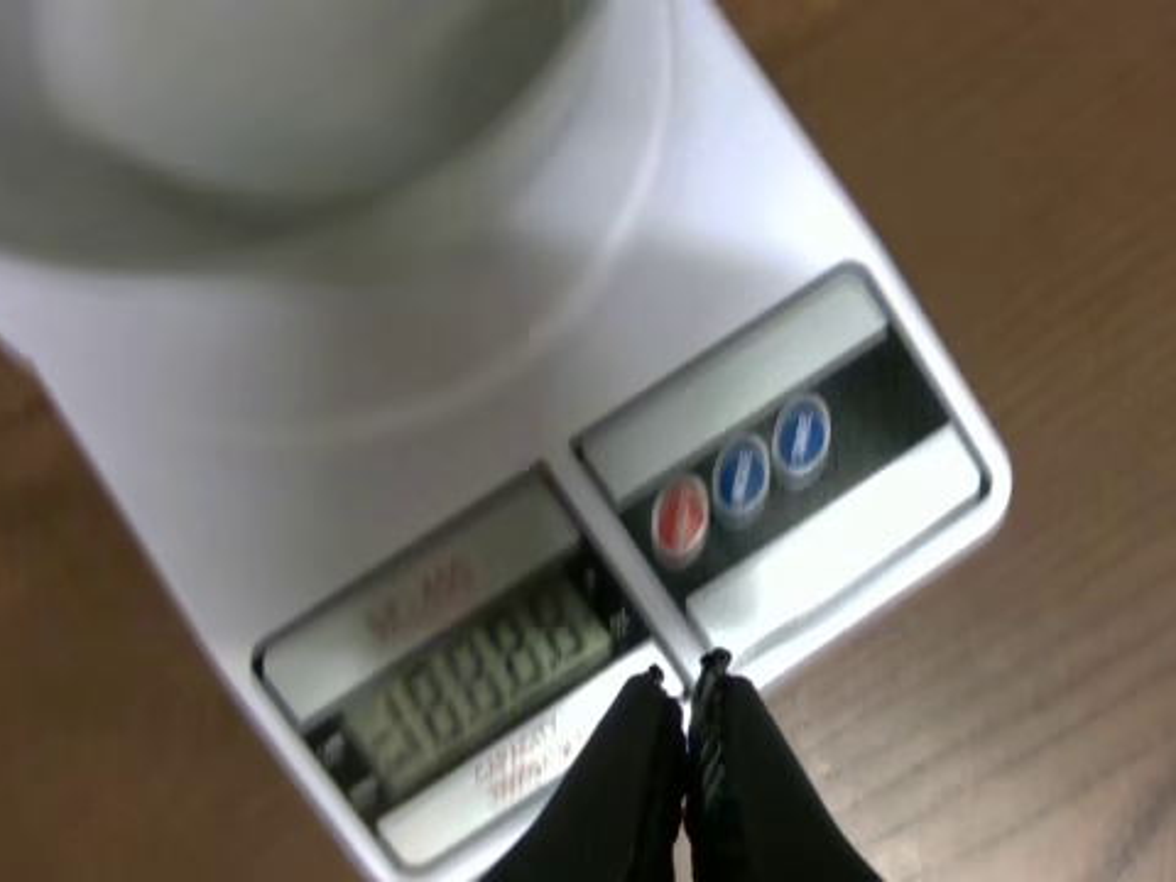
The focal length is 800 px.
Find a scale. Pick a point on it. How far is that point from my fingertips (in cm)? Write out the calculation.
Where the fingertips would meet: pixel (684, 723), depth: about 9.5 cm
Scale: pixel (530, 429), depth: about 15.4 cm
Ahead = object depth - fingertip depth = 15.4 - 9.5 = 5.9 cm
Right of the fingertips: about -3.0 cm
Down from the fingertips: about -3.6 cm
Total distance = sqrt(ahead^2 + right^2 + down^2) = sqrt(5.9^2 + (-3.0)^2 + (-3.6)^2) = 7.5 cm
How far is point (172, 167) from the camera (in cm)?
13.2
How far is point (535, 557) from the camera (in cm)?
15.5
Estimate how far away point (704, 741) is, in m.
0.083
